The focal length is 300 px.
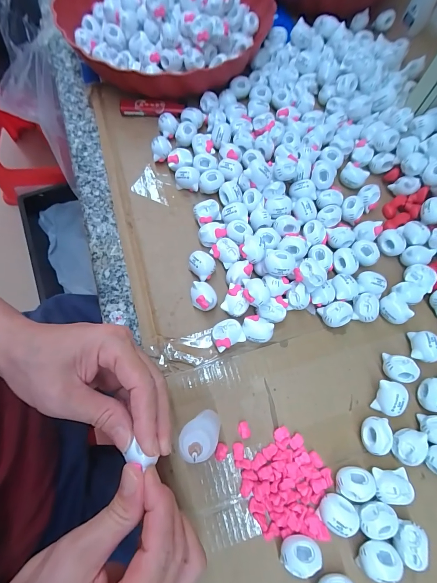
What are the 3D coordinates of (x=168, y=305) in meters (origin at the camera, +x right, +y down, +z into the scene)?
(-0.045, 0.012, 0.266)

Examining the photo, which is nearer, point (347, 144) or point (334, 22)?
point (347, 144)

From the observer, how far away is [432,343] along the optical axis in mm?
240

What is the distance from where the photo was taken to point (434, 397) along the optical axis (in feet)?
0.753

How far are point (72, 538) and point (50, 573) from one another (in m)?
0.015

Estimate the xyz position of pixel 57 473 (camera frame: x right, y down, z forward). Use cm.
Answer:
(-16.8, 18.9, 30.8)

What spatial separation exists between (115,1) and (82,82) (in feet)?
0.306

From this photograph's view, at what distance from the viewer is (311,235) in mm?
275

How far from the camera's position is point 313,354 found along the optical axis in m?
0.252

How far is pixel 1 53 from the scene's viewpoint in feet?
1.980

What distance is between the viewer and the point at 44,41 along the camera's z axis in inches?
15.06

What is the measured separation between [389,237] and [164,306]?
220 millimetres

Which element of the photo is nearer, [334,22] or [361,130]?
[361,130]

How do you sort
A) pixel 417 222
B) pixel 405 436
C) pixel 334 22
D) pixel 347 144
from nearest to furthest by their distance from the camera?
pixel 405 436 → pixel 417 222 → pixel 347 144 → pixel 334 22

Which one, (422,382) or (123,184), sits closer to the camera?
(422,382)

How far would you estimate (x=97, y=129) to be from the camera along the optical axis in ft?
1.121

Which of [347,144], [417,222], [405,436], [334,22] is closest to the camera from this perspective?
[405,436]

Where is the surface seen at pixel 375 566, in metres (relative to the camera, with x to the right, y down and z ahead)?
(0.101, 0.177, 0.191)

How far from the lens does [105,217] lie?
0.304 metres

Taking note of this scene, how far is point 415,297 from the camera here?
261mm

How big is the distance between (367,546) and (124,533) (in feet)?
0.524

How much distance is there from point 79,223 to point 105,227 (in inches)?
33.69

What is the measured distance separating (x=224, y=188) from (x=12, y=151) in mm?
1329
